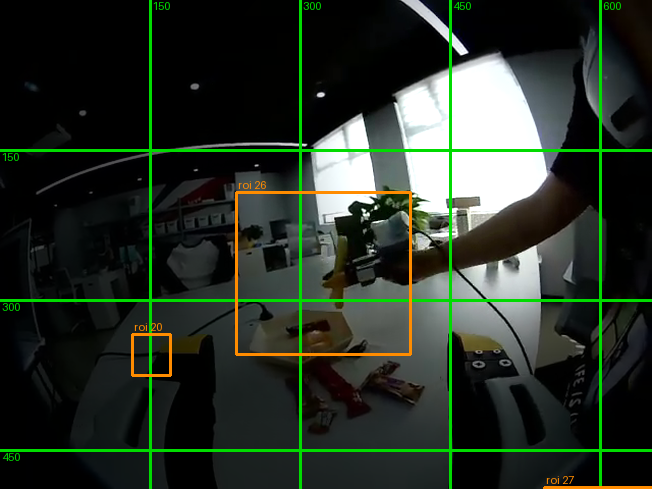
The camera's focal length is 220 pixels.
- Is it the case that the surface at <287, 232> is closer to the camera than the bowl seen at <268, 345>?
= no
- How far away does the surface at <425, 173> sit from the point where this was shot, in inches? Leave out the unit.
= 93.2
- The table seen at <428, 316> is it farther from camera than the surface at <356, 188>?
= no
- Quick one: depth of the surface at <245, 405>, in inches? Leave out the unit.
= 8.8
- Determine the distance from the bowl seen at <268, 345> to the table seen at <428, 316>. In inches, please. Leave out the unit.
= 14.2
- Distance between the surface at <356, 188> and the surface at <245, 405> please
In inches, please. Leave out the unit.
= 136.6
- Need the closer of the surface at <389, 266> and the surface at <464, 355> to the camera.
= surface at <464, 355>
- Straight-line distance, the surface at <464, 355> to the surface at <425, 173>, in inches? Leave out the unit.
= 105.9
